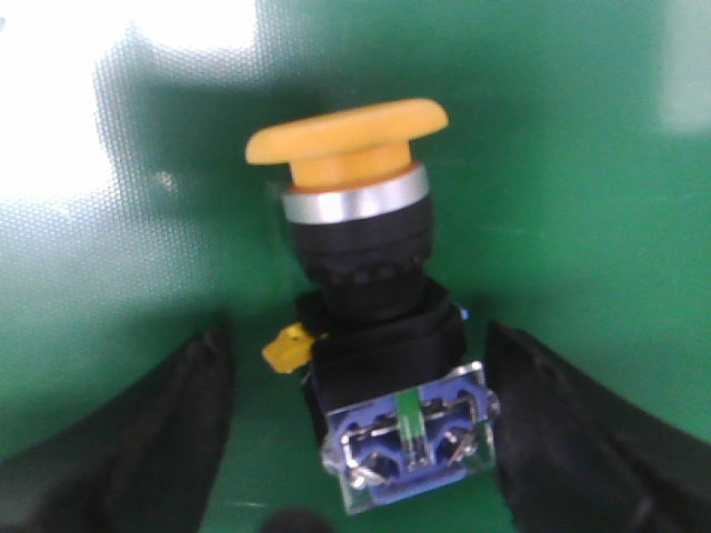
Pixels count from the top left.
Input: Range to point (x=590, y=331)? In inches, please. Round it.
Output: 5
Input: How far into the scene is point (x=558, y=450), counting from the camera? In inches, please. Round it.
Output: 3
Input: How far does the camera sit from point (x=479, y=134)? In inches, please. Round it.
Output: 5
